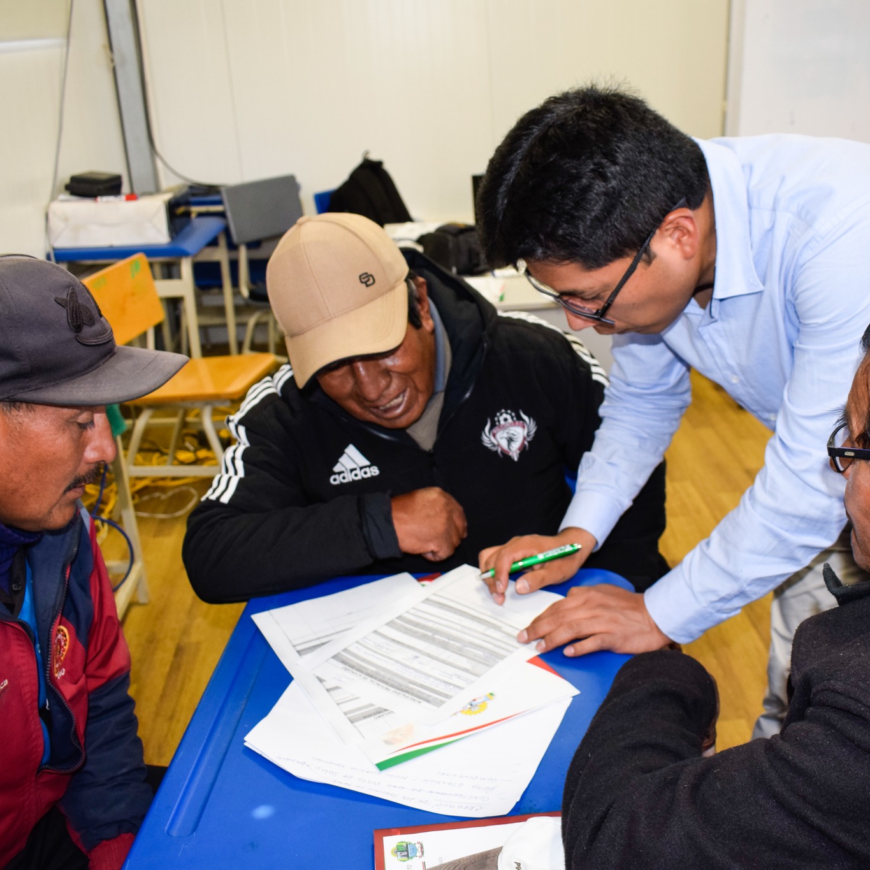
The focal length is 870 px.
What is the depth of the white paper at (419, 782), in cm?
104.6
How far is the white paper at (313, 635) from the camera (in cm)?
132.6
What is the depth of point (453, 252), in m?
4.066
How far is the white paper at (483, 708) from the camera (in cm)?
111.7
